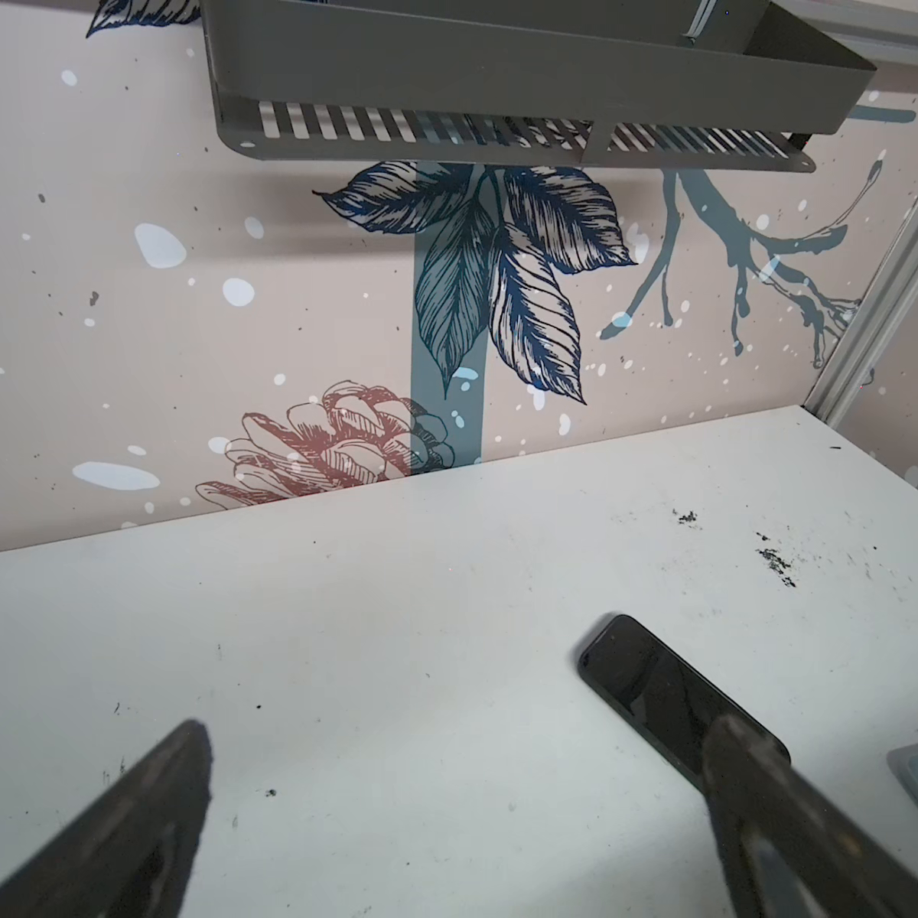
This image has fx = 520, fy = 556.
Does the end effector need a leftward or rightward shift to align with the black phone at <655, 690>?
right
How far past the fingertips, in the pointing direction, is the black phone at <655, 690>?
217 mm
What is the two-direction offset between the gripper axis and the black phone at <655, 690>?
right: 159 mm, down: 251 mm
